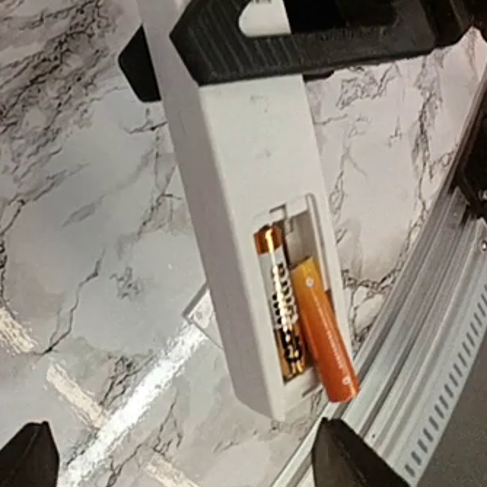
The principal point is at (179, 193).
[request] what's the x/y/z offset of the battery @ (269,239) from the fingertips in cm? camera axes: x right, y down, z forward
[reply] 2.2, -4.1, 3.2
